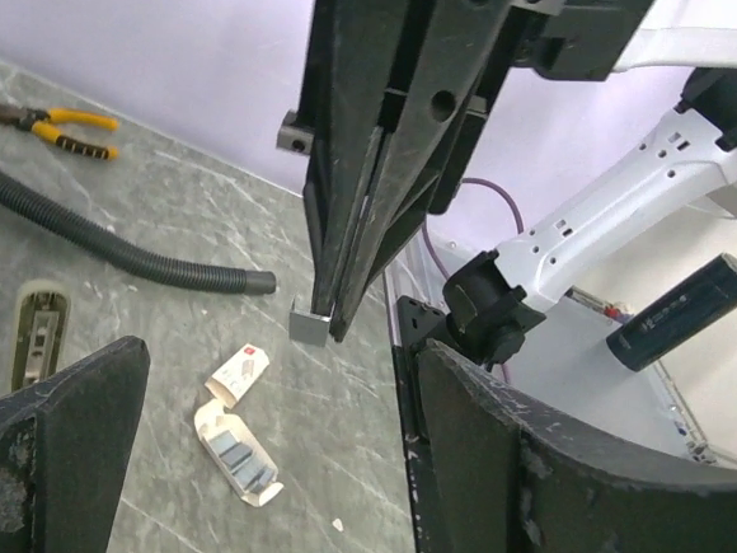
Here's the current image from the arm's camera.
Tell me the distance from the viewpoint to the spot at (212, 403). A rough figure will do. 42 cm
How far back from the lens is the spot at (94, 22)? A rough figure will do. 61 cm
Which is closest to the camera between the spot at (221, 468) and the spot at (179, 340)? the spot at (221, 468)
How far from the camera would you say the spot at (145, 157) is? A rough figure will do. 60 cm
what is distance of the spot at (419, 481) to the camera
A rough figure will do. 50 cm
